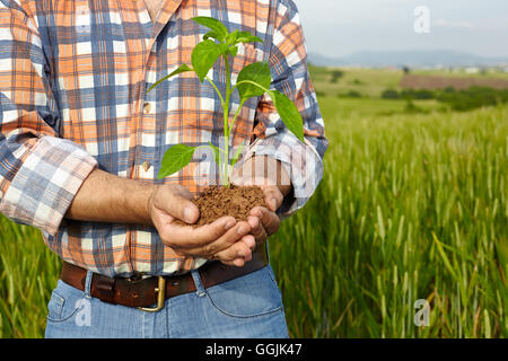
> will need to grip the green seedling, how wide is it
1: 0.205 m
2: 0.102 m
1
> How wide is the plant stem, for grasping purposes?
0.006 m
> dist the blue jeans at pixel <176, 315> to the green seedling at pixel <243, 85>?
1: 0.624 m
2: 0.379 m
2
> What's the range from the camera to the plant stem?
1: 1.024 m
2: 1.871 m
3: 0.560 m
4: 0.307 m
1
